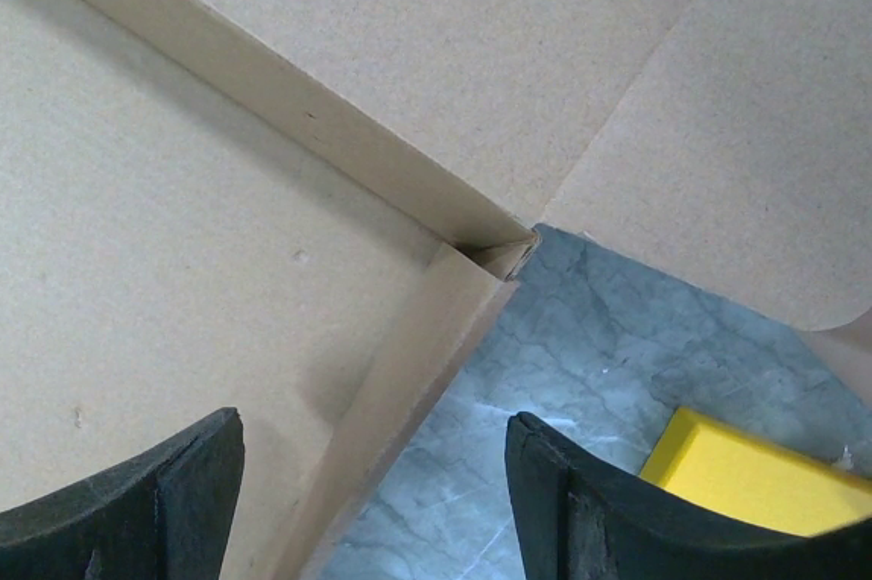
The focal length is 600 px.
- Could you estimate how far the cardboard near [134, 261] is from the fingertips of the gripper? In meters, please. Tell me briefly.
- My estimate: 0.08 meters.
- State whether the yellow block near [736, 474] appears left or right of the gripper. Tell me briefly.
- Easy: right.
